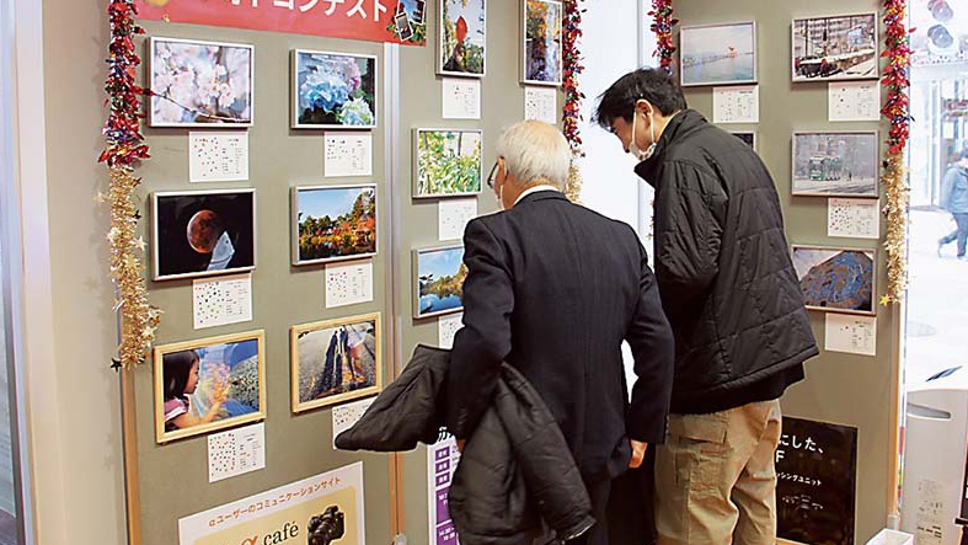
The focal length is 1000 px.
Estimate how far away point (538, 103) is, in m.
3.721
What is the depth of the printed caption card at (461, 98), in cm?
343.2
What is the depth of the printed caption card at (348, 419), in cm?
313.5
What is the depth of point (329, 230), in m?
3.043
